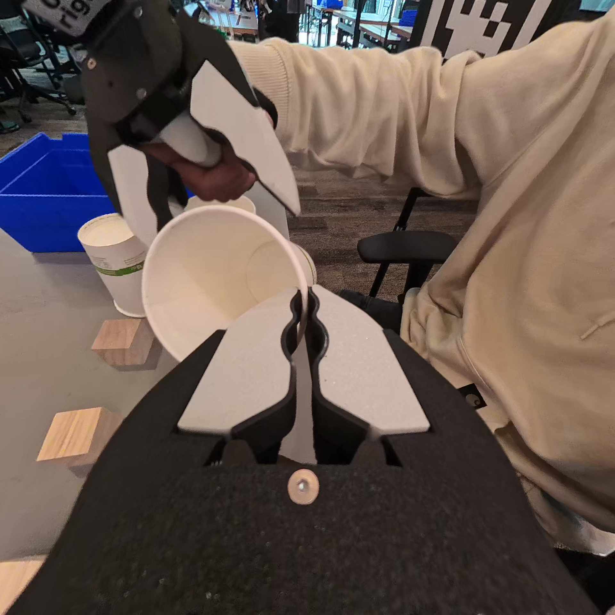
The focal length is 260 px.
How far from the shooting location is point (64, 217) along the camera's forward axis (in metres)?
0.36

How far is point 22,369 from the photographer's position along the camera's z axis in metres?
0.29

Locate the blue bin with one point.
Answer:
(50, 189)

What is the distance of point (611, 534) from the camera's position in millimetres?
357

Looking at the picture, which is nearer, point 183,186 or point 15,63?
point 183,186

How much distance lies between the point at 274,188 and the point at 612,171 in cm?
37.3

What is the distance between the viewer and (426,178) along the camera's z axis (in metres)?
0.39

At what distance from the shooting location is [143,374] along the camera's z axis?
30.0 centimetres

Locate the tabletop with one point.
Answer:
[40, 349]

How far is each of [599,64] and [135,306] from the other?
1.891ft

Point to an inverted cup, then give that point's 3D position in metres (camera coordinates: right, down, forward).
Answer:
(113, 259), at (-0.214, -0.053, 0.285)

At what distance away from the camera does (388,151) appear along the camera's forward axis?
0.34 metres

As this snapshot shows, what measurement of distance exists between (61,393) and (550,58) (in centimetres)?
64.0

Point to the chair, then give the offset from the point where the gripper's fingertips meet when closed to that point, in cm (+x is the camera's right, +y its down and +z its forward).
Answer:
(406, 246), offset (21.1, -12.0, 40.5)

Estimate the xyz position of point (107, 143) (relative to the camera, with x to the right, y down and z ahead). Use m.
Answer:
(-0.124, -0.102, 0.160)

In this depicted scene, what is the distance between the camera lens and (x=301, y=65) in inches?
9.78

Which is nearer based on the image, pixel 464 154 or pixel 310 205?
pixel 464 154

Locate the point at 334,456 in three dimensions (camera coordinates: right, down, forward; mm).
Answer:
(27, 152, 263)

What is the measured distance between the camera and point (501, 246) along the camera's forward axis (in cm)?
39.2

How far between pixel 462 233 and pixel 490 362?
1.76 metres

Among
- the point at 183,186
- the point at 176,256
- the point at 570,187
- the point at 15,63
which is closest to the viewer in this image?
the point at 176,256
